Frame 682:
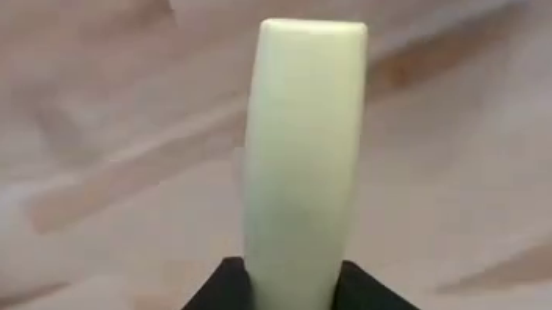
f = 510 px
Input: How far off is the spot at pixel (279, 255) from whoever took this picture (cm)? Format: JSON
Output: {"value_cm": 9.3}
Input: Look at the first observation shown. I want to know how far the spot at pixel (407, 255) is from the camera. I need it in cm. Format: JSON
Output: {"value_cm": 22.6}
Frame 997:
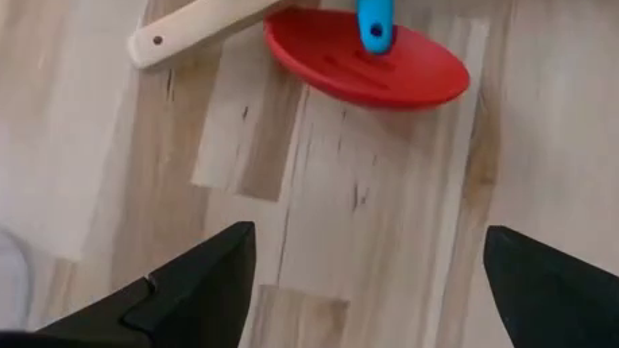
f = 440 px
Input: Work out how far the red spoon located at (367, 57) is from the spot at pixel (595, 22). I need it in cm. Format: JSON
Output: {"value_cm": 12.5}
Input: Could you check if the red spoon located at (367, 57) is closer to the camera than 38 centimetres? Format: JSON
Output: {"value": true}
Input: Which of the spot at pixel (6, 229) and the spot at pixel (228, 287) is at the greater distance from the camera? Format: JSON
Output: {"value": "spot at pixel (6, 229)"}
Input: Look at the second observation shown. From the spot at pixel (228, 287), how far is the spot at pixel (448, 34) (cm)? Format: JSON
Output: {"value_cm": 18.8}
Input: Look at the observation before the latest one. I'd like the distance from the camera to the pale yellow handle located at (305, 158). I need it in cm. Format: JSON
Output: {"value_cm": 8.6}
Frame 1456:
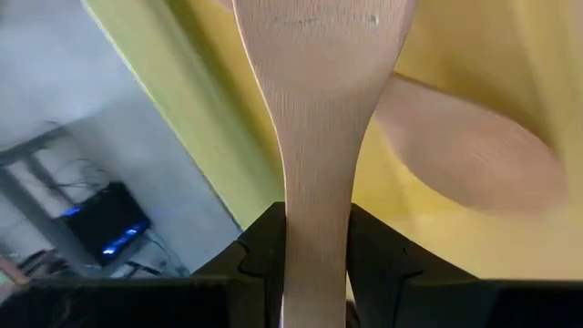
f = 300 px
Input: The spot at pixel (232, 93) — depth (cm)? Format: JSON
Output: {"value_cm": 21.7}
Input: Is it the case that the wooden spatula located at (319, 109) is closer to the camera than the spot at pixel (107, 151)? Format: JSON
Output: {"value": true}
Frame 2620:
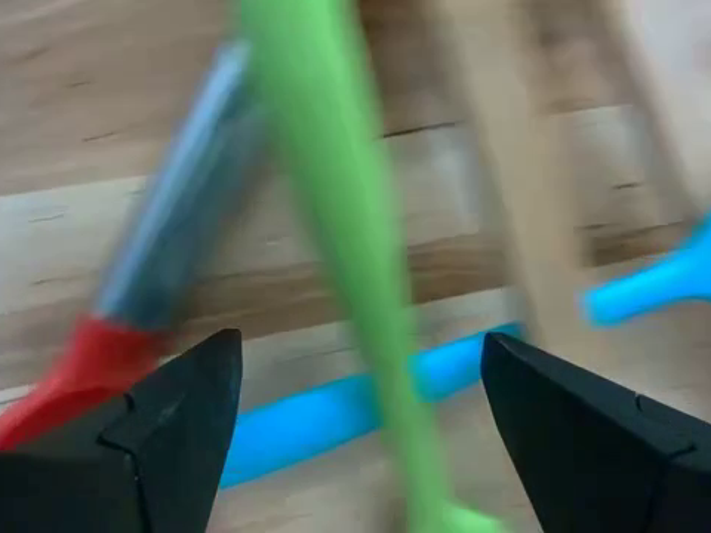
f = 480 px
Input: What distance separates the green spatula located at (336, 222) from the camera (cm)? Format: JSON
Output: {"value_cm": 8.2}
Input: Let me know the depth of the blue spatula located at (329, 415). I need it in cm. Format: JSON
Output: {"value_cm": 11.5}
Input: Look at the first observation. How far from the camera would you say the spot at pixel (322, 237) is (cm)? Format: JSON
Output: {"value_cm": 9.1}
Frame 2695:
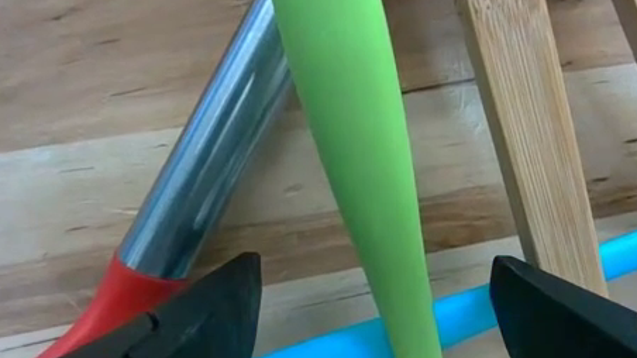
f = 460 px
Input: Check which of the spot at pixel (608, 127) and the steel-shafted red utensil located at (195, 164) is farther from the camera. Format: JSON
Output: {"value": "spot at pixel (608, 127)"}
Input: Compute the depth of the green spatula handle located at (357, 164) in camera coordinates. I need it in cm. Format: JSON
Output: {"value_cm": 7.7}
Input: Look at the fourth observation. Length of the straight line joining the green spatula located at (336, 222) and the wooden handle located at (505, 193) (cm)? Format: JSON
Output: {"value_cm": 6.6}
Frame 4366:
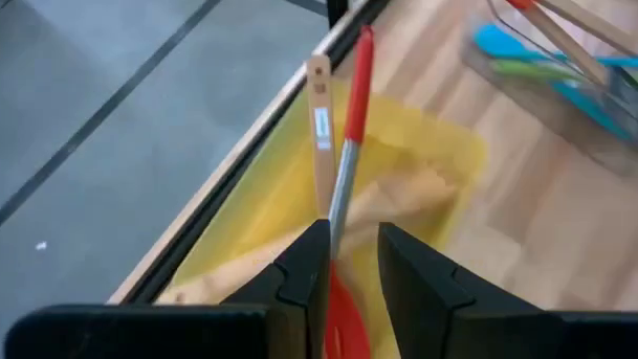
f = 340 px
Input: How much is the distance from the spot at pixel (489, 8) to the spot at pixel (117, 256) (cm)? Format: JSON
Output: {"value_cm": 151.6}
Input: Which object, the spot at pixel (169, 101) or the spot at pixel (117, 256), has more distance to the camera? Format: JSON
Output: {"value": "spot at pixel (169, 101)"}
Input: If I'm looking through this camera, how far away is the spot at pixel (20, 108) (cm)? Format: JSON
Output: {"value_cm": 183.4}
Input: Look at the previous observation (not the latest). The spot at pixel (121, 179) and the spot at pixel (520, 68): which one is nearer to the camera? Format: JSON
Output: {"value": "spot at pixel (520, 68)"}
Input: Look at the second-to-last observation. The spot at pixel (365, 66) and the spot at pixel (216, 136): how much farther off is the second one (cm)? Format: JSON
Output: {"value_cm": 2.5}
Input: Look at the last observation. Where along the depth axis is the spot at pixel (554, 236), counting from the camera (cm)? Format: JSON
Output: {"value_cm": 31.1}
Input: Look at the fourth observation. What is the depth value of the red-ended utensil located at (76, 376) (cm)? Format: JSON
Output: {"value_cm": 9.5}
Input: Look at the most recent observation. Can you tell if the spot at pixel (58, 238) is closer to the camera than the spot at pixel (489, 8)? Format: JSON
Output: {"value": false}
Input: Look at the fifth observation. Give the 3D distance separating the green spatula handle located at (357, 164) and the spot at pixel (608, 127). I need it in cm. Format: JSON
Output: {"value_cm": 9.2}
